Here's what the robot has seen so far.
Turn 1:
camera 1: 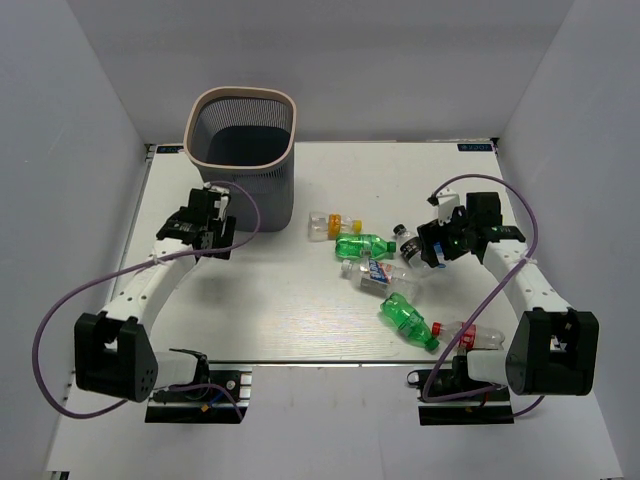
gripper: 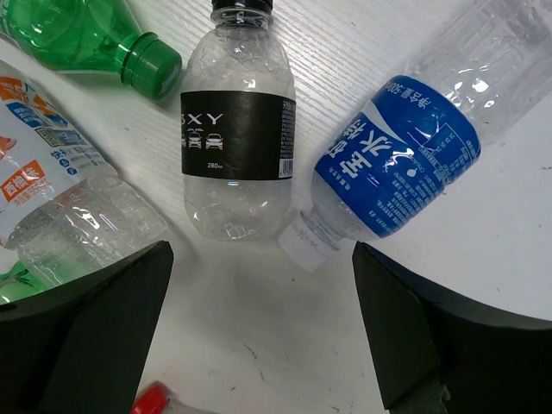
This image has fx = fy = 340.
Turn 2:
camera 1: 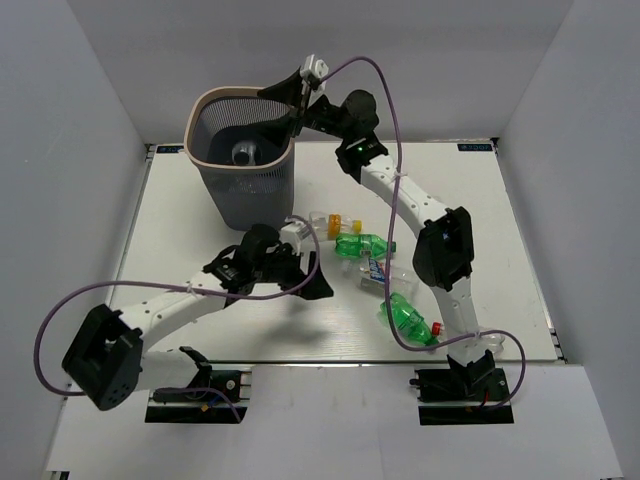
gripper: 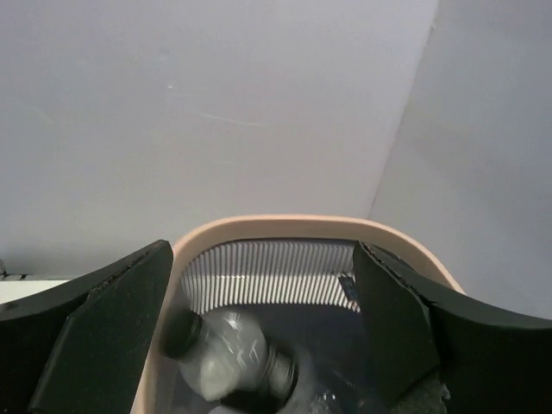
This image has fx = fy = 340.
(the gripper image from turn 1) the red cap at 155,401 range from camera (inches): 9.8
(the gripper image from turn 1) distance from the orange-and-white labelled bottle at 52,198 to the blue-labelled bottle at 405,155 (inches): 7.0
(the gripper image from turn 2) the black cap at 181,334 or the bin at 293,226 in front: black cap
